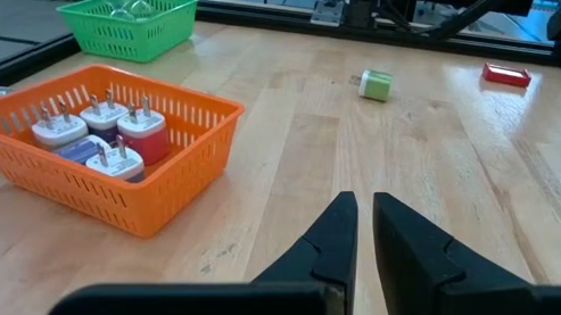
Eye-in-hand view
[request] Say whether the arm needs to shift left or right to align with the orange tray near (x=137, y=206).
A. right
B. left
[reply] B. left
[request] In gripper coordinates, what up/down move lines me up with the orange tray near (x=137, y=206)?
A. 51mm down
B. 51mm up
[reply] A. 51mm down
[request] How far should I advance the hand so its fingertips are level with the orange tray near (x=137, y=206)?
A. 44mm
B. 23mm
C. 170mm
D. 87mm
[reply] D. 87mm
